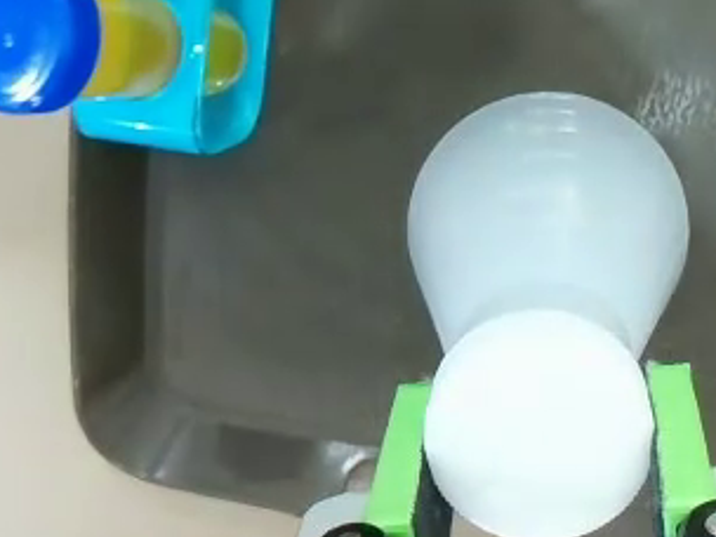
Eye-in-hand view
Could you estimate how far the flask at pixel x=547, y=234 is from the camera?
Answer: 0.178 metres
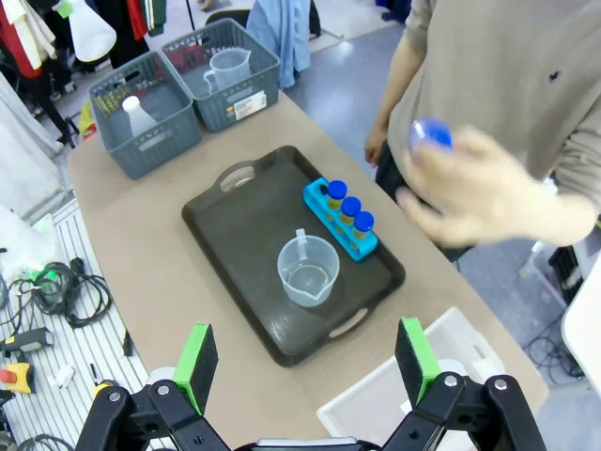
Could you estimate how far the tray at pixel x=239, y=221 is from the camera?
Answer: 0.686 metres
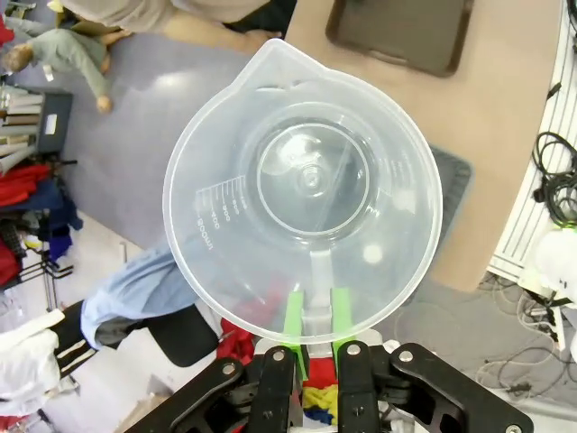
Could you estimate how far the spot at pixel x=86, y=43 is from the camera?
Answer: 1.674 metres
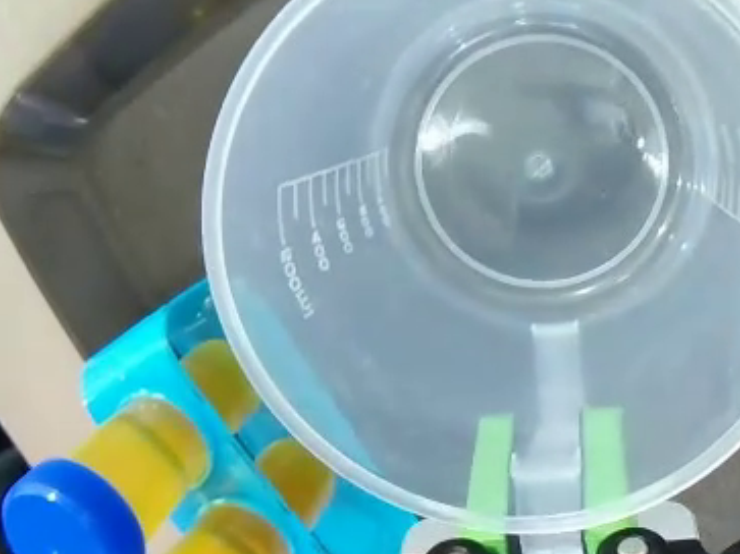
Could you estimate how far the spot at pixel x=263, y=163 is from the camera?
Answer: 0.114 metres
